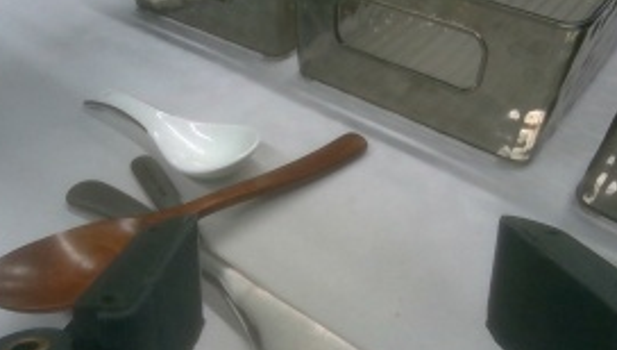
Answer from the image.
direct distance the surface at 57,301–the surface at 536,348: 15.3 centimeters
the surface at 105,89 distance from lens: 31.3 centimeters
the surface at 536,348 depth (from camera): 8.3 centimeters
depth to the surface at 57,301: 16.8 centimeters
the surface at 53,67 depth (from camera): 33.4 centimeters
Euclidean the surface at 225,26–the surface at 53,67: 11.9 centimeters
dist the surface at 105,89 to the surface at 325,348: 22.9 centimeters
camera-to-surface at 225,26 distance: 33.9 centimeters
